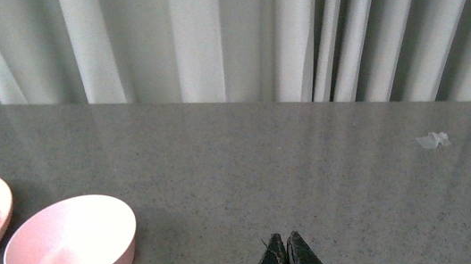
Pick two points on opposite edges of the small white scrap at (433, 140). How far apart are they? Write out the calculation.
Physical size ≈ 5.4 cm
Edge pixels: (416, 140), (449, 140)
Size in pixels = 449 - 416 = 33 px
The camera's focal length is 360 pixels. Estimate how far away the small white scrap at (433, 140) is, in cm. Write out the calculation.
Depth = focal length * physical size / size in pixels = 360 * 5.4 / 33 = 58.9 cm
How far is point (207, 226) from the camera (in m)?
0.420
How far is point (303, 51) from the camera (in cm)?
61.5
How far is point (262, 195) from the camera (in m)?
0.468
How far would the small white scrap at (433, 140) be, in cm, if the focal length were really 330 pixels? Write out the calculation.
Depth = focal length * physical size / size in pixels = 330 * 5.4 / 33 = 54.0 cm
